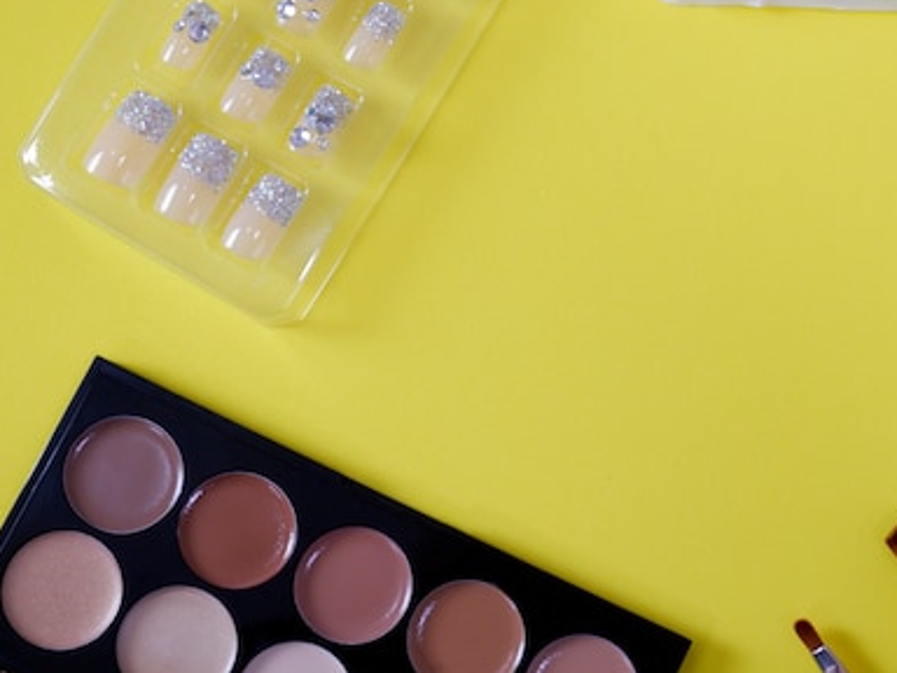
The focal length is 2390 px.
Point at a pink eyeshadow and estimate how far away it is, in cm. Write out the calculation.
Location: (353, 585)
Edge pixels: (311, 629), (393, 543)
Apparent size = sqrt((393 - 311)**2 + (629 - 543)**2) = 119 px
Physical size ~ 2.6 cm
Distance = focal length * physical size / apparent size = 2390 * 2.6 / 119 = 52.2 cm
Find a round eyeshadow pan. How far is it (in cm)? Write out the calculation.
Location: (122, 475)
Edge pixels: (73, 508), (171, 440)
Apparent size = sqrt((171 - 73)**2 + (508 - 440)**2) = 119 px
Physical size ~ 2.6 cm
Distance = focal length * physical size / apparent size = 2390 * 2.6 / 119 = 52.2 cm
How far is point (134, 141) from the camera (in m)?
0.508
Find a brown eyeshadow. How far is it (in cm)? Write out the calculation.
Location: (237, 531)
Edge pixels: (183, 557), (288, 503)
Apparent size = sqrt((288 - 183)**2 + (557 - 503)**2) = 118 px
Physical size ~ 2.5 cm
Distance = focal length * physical size / apparent size = 2390 * 2.5 / 118 = 50.6 cm
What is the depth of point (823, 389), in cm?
53.0
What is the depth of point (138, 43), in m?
0.513
